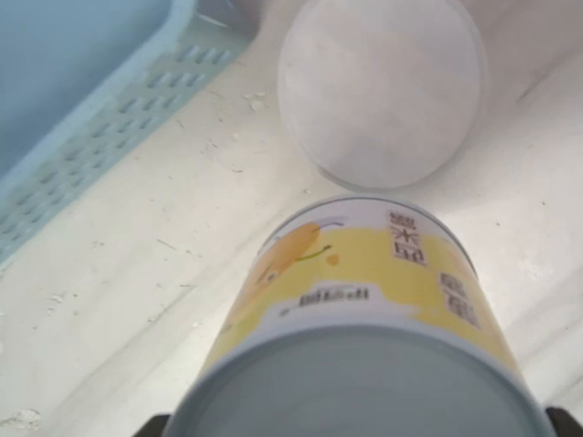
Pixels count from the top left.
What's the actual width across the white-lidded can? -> Roughly 0.06 metres.
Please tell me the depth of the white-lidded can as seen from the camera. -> Roughly 0.14 metres.
